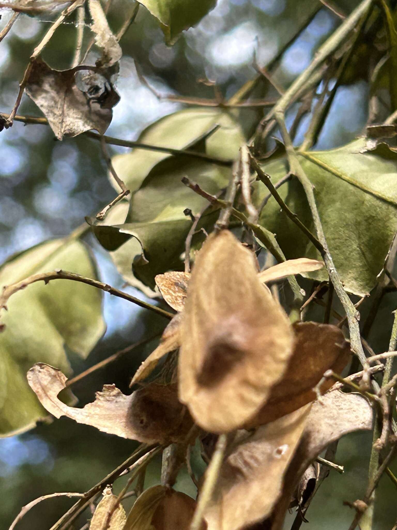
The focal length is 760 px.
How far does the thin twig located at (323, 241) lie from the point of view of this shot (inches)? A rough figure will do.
6 inches.
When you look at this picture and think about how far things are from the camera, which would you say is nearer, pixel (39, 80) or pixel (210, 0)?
Pixel (39, 80).
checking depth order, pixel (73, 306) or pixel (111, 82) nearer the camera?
Pixel (111, 82).
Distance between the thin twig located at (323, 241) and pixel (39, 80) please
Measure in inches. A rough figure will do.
3 inches.
